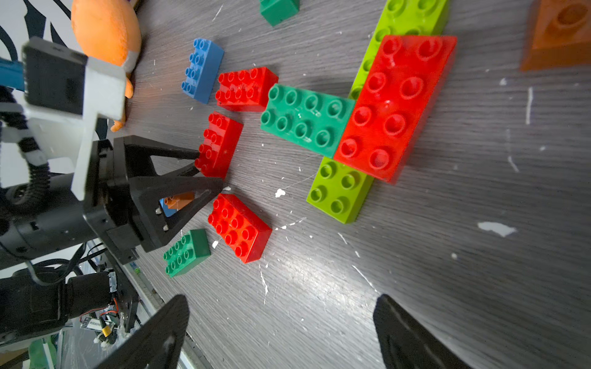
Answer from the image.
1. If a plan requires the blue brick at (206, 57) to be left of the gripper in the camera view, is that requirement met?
yes
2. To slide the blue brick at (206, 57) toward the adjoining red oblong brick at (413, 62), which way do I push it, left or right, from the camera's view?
right
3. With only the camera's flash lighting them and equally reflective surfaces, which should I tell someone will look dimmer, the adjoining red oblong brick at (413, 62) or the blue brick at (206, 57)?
the blue brick
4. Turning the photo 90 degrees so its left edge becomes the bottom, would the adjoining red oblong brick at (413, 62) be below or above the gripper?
above
